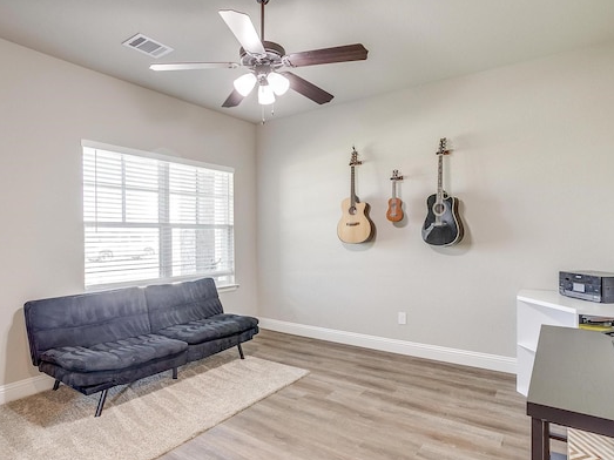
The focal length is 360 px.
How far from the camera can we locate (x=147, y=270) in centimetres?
372

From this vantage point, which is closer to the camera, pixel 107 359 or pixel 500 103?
pixel 107 359

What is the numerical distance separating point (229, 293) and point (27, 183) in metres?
2.39

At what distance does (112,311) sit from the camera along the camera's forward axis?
3137mm

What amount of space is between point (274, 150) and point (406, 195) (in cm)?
195

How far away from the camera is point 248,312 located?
15.8 ft

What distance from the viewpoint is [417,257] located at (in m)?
3.67

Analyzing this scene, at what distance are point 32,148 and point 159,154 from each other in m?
1.10

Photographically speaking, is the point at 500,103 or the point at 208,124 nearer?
the point at 500,103

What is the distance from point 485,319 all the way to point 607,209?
131cm

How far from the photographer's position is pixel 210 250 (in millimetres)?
4412

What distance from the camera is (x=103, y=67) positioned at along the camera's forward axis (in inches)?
128

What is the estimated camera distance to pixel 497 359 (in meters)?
3.24

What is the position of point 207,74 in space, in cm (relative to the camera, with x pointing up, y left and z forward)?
(144, 92, 339)

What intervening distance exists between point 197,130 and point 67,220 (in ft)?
5.67

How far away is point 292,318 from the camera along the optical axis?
15.2ft

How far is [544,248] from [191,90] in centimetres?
365

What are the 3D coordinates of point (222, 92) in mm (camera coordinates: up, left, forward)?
(1439, 882, 3823)

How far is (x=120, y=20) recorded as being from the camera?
2557mm

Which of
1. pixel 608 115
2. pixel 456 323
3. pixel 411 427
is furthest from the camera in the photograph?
pixel 456 323

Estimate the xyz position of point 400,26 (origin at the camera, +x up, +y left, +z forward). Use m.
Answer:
(1.46, -0.67, 2.63)

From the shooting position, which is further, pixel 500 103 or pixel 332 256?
pixel 332 256

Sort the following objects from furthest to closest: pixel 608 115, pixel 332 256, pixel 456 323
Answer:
pixel 332 256, pixel 456 323, pixel 608 115
